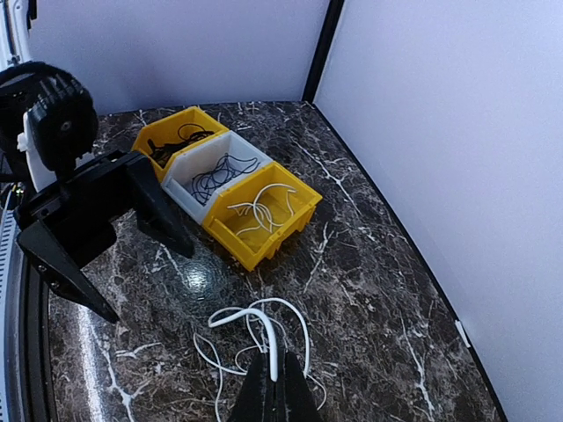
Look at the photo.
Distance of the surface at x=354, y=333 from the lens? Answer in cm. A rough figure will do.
About 46 centimetres.
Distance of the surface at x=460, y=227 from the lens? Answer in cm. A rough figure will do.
About 52 centimetres.
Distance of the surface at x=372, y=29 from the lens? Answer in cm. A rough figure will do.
About 63 centimetres.
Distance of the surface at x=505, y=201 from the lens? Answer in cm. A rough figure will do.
About 41 centimetres.
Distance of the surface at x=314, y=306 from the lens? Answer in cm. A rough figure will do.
About 48 centimetres.
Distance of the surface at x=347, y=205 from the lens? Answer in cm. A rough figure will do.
About 65 centimetres.
